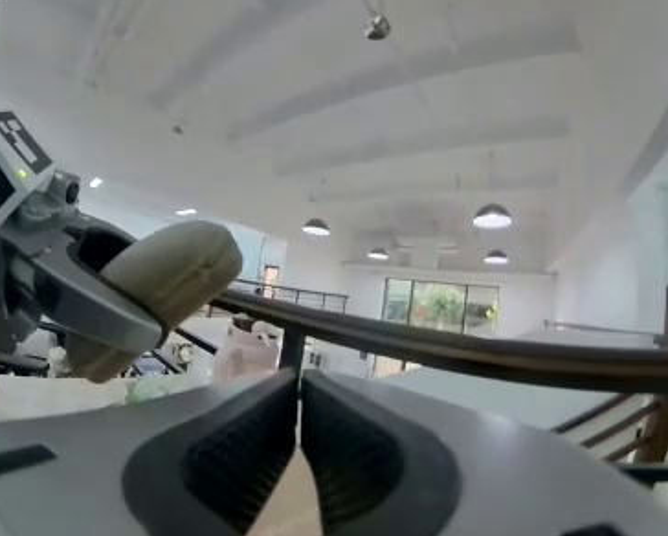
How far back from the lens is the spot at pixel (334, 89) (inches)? I'd estimate 132.7 inches.
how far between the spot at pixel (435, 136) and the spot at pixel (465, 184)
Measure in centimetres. Around 144.0 centimetres, point to point.
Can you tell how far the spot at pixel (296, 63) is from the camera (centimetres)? Depth: 292.0 centimetres.
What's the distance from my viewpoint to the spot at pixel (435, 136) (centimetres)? That's 410.0 centimetres.
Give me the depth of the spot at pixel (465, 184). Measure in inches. That's 200.3 inches.
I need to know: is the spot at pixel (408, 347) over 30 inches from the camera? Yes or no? no
